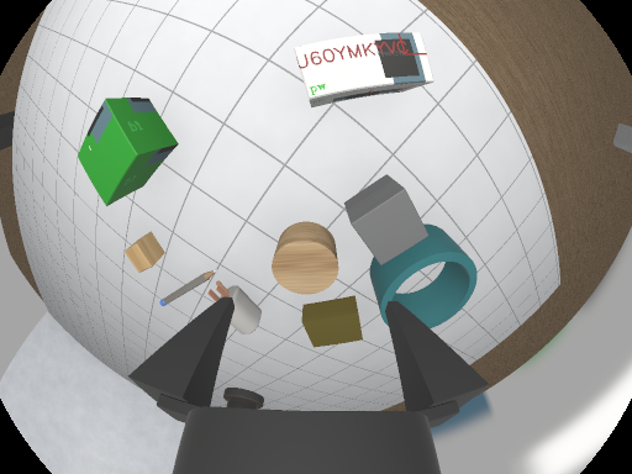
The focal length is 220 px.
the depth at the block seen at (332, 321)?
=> 8.2 inches
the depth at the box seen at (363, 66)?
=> 3.4 inches
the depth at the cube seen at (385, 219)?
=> 5.4 inches
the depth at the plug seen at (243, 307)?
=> 7.9 inches
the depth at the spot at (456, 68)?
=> 4.6 inches
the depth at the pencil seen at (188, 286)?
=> 8.4 inches
